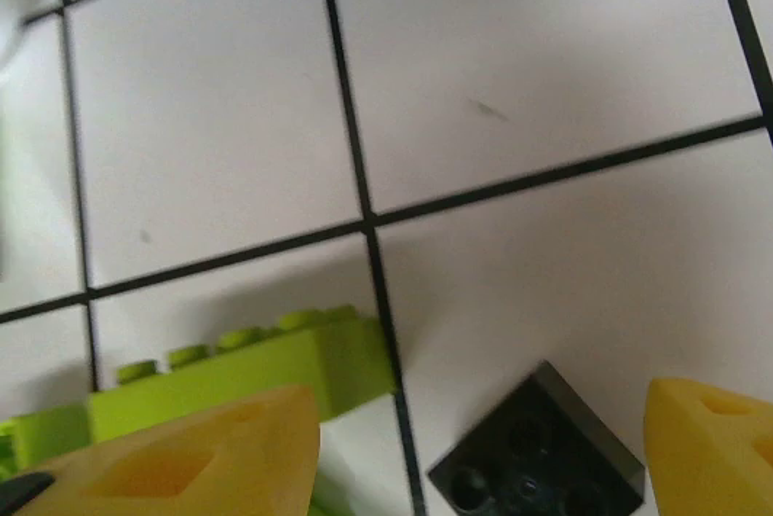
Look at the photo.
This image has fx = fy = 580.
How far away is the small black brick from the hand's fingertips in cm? 2.9 centimetres.
